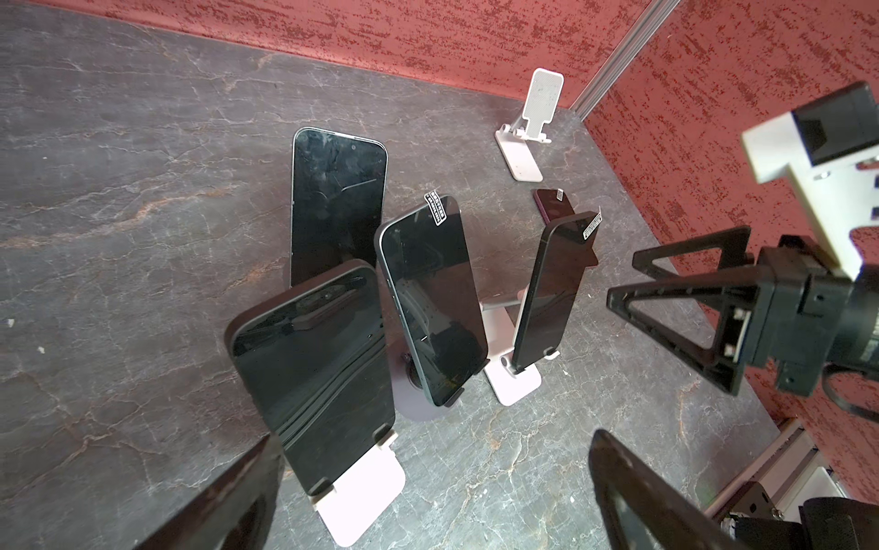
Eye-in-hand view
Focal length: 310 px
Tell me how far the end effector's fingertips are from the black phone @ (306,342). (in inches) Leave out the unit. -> 3.3
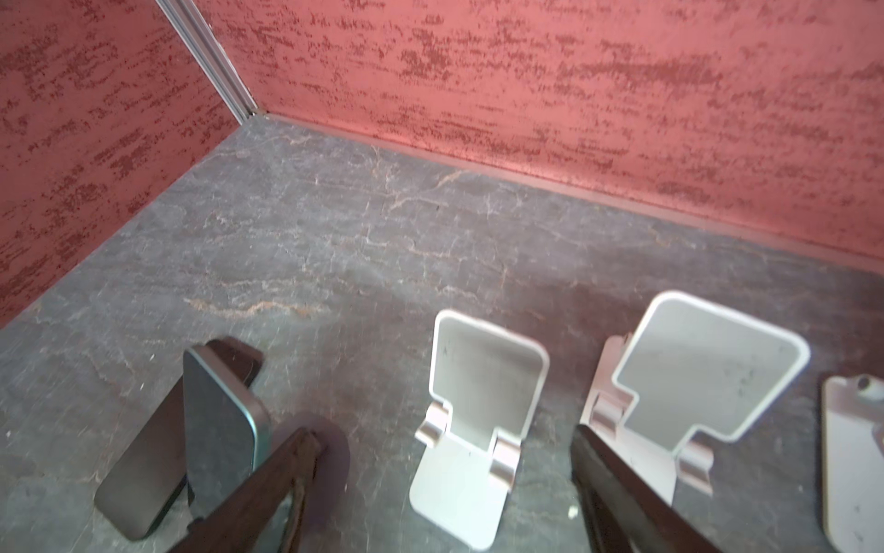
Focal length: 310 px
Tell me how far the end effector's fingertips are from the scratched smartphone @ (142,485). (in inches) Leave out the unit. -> 12.9
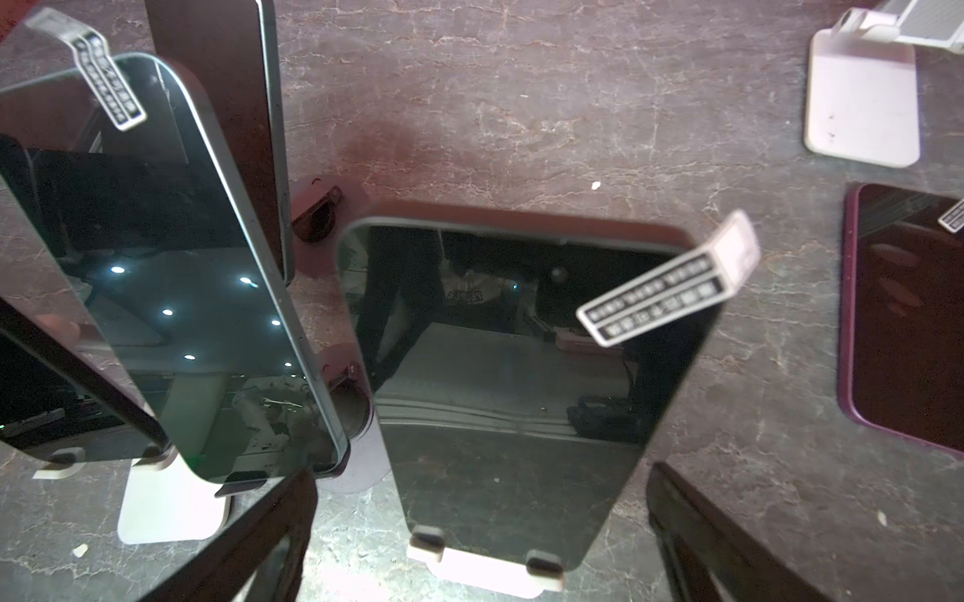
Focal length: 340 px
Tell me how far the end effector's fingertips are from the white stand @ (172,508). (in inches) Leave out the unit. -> 8.8
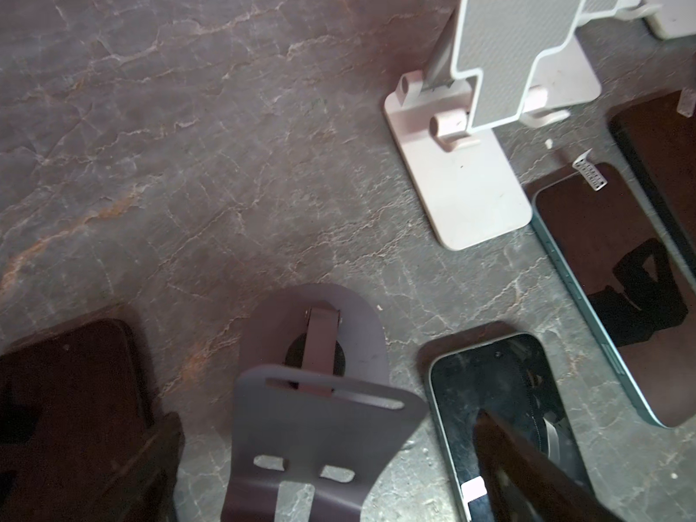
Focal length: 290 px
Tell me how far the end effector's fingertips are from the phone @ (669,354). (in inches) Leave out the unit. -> 8.7
